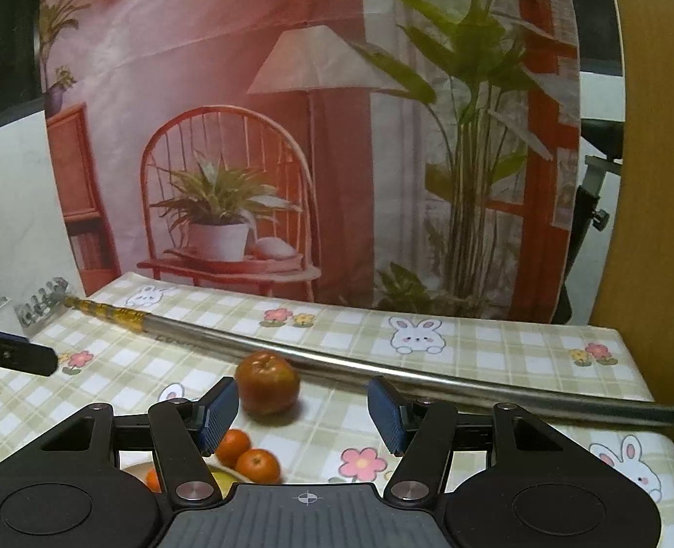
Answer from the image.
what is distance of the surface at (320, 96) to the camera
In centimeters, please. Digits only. 58.9
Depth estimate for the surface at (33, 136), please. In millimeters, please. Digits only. 928
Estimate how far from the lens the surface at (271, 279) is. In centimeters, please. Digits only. 76.7
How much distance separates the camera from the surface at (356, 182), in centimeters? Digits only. 64.9
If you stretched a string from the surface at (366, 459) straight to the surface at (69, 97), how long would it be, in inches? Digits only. 38.5
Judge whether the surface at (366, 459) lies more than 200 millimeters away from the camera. Yes.
